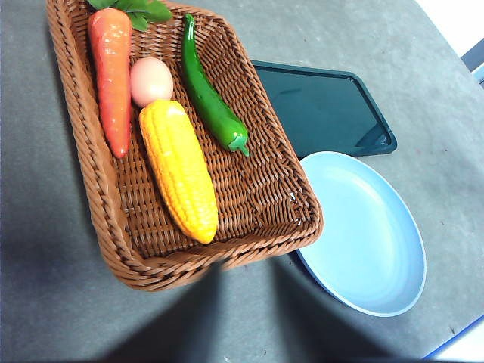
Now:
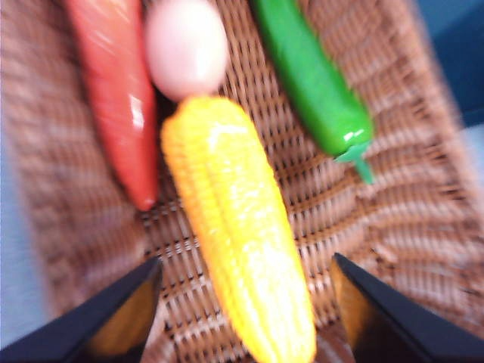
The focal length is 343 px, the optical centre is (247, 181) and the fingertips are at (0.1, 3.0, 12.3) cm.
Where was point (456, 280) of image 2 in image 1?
[292, 206]
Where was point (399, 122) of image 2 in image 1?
[261, 132]
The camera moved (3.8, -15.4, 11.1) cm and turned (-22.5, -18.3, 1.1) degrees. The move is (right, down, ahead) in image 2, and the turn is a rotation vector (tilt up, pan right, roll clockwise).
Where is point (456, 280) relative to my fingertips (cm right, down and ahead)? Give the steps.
In image 1: (292, 206)
Lens distortion: small
With the camera's turn undone = (292, 206) rotated by (22.5, 18.3, -1.1) degrees = (419, 59)
Parallax in y = 59 - 280 = -221 px
Pixels from centre = 59 - 181 = -122 px
Depth = (focal length · move down - pixels from centre · move ahead) / parallax = (343 · (-15.4) - (-122) · 11.1) / (-221) = (-5282.2 - (-1354.2)) / (-221) = -3928 / (-221) = 17.8 cm
Right of the camera = (x - centre x) · depth / focal length = (456 - 247) · 17.8 / 343 = 10.8 cm
Down from the camera = (y - centre y) · depth / focal length = (280 - 181) · 17.8 / 343 = 5.1 cm
Offset = (right, down, depth) - fingertips = (10.8, 5.1, 17.8) - (0.1, 3.0, 12.3) = (10.7, 2.1, 5.5) cm
Between the fingers? no
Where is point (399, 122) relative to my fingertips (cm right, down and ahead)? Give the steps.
In image 1: (261, 132)
Lens distortion: small
With the camera's turn undone = (261, 132) rotated by (22.5, 18.3, -1.1) degrees = (387, -35)
Parallax in y = -35 - 122 = -157 px
Pixels from centre = -35 - 181 = -216 px
Depth = (focal length · move down - pixels from centre · move ahead) / parallax = (343 · (-15.4) - (-216) · 11.1) / (-157) = (-5282.2 - (-2397.6)) / (-157) = -2884.6 / (-157) = 18.4 cm
Right of the camera = (x - centre x) · depth / focal length = (399 - 247) · 18.4 / 343 = 8.2 cm
Down from the camera = (y - centre y) · depth / focal length = (122 - 181) · 18.4 / 343 = -3.2 cm
Offset = (right, down, depth) - fingertips = (8.2, -3.2, 18.4) - (0.1, 3.0, 12.3) = (8.1, -6.2, 6.1) cm
Between the fingers? no
